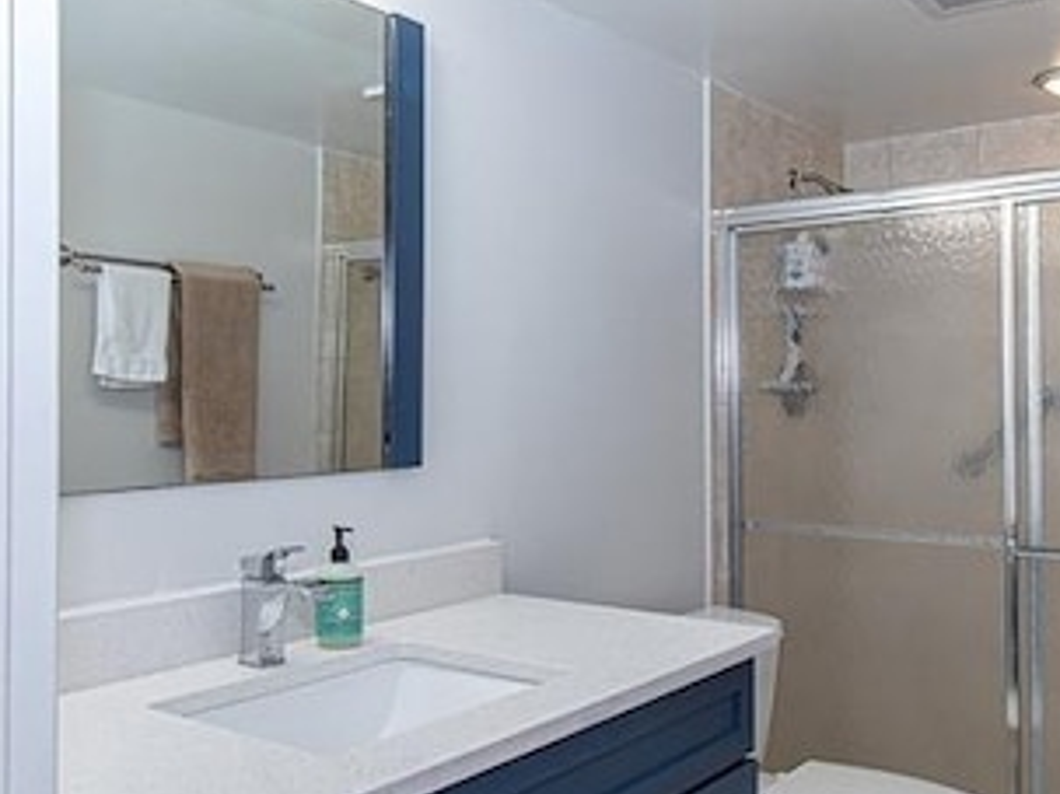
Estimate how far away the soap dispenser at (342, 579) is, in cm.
172.9
